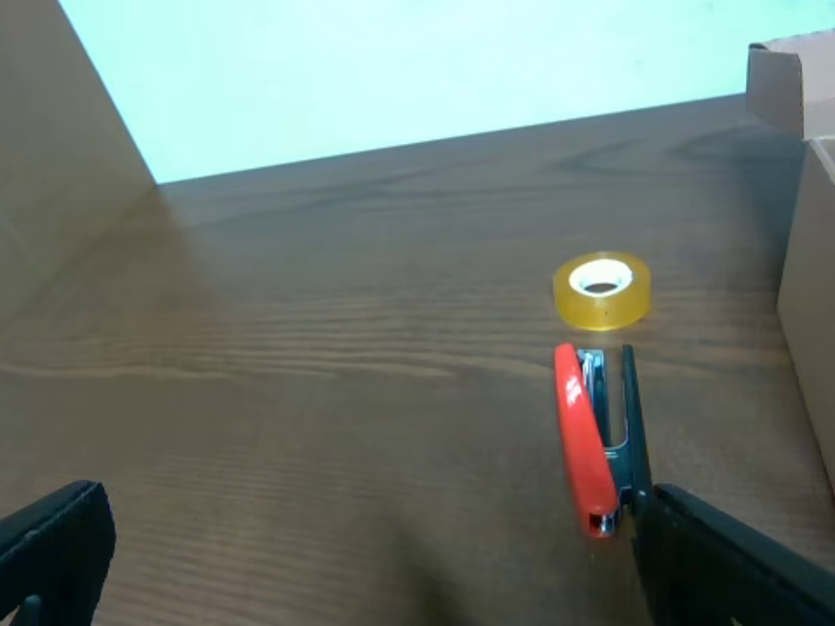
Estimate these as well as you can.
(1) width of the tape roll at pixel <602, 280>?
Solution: 5.3 centimetres.
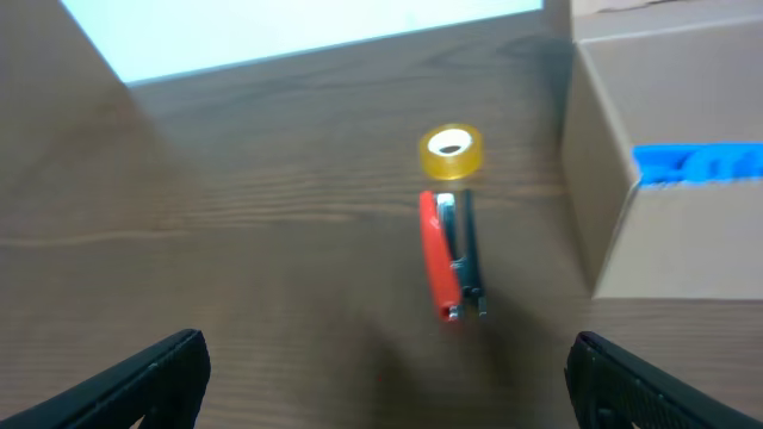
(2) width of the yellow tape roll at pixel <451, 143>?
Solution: 5.3 centimetres.
